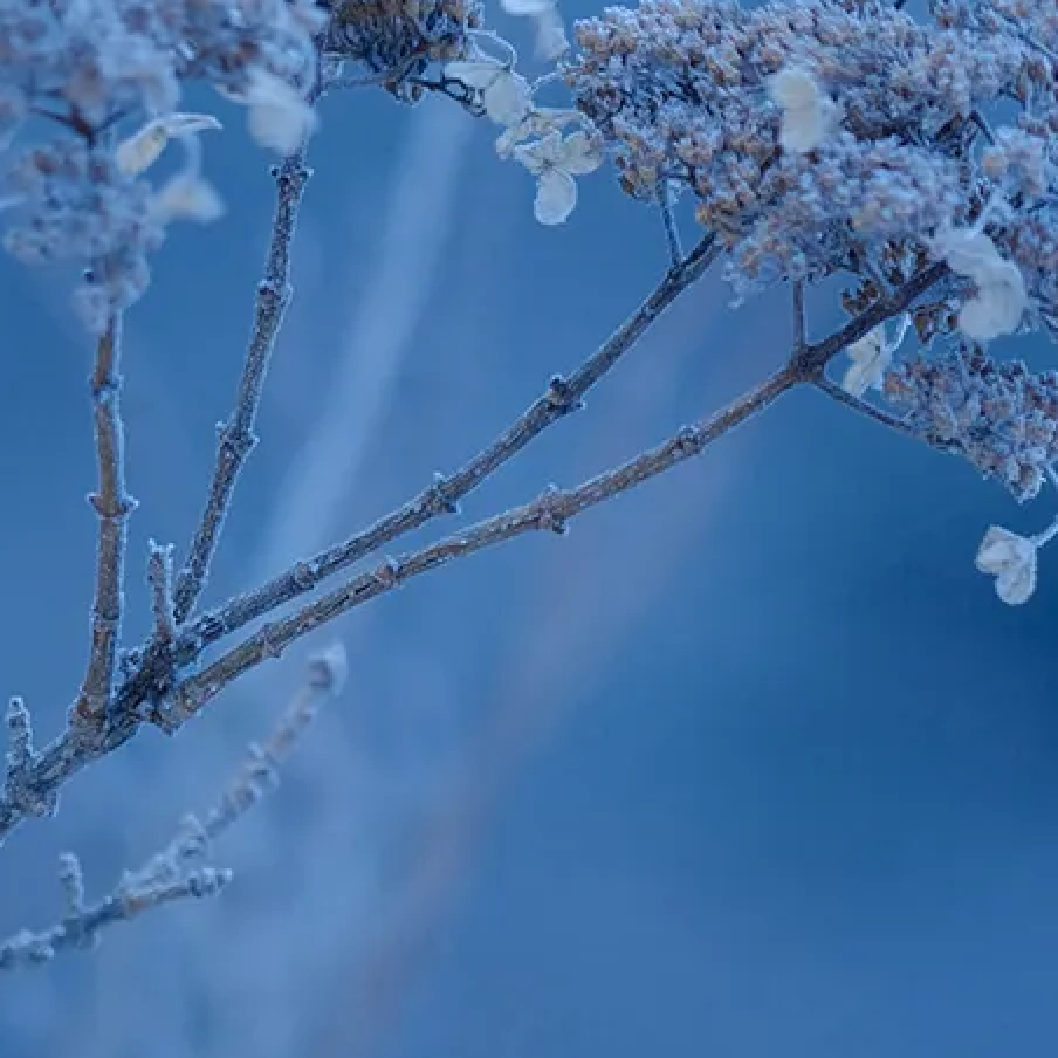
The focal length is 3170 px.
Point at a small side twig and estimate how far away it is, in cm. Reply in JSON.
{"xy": [249, 387], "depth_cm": 56.0}
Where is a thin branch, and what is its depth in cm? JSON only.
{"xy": [525, 513], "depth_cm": 54.9}
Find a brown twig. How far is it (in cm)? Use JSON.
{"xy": [106, 534], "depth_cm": 52.8}
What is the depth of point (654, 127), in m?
0.55
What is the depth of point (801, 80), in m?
0.52
